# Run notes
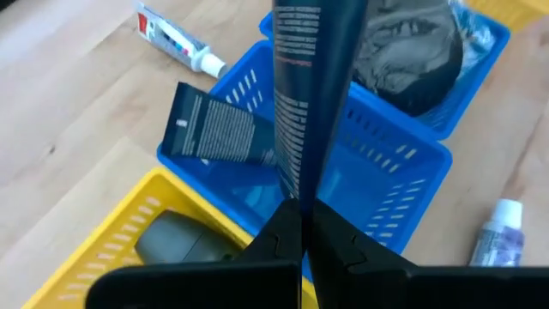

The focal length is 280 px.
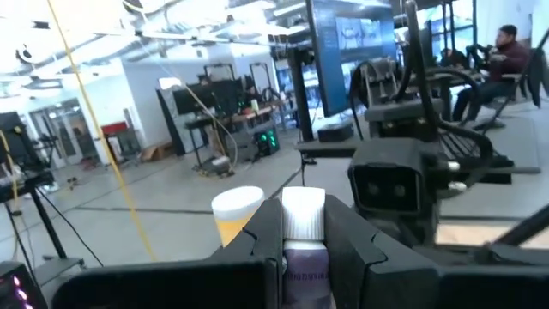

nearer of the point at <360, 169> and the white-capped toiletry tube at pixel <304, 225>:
white-capped toiletry tube at pixel <304, 225>
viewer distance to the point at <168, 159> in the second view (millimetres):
6368
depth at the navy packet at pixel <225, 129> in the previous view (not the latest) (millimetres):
181
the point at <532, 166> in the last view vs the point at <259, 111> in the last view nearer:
point at <532, 166> in the last view
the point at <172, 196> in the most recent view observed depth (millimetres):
4165
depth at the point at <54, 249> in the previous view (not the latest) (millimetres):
207
